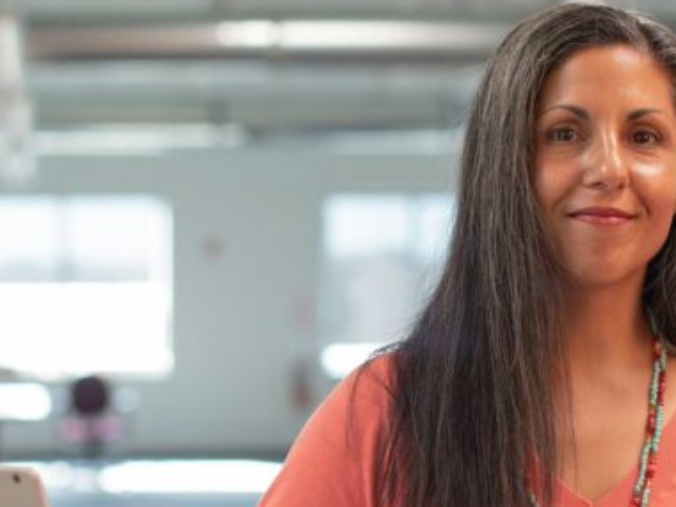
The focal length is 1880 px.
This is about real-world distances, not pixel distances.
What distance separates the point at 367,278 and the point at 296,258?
2.90 feet

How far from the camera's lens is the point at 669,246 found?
1.85m

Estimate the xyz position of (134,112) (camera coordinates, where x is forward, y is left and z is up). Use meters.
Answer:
(19.80, 2.15, 1.48)

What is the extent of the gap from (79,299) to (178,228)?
4.65 ft

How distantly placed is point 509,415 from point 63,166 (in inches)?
775

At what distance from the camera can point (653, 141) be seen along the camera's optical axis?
1.78m

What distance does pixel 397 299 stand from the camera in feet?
70.2

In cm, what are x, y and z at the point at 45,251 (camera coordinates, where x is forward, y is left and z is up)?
(2136, 334, 2)

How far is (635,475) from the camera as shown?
1731 mm

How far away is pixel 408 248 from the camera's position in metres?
21.9

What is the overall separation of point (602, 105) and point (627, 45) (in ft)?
0.22

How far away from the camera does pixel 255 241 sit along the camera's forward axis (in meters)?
21.3

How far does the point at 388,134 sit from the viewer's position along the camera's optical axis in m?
21.1

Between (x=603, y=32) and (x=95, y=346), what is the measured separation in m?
20.0

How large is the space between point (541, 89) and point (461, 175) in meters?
0.11

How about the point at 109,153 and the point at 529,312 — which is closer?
the point at 529,312

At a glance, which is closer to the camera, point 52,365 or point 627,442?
point 627,442

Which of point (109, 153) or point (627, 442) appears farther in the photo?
point (109, 153)

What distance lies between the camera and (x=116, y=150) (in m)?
21.2

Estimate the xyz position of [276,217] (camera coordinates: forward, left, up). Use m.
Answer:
(21.33, 0.70, 0.40)

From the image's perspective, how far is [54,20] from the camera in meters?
16.1
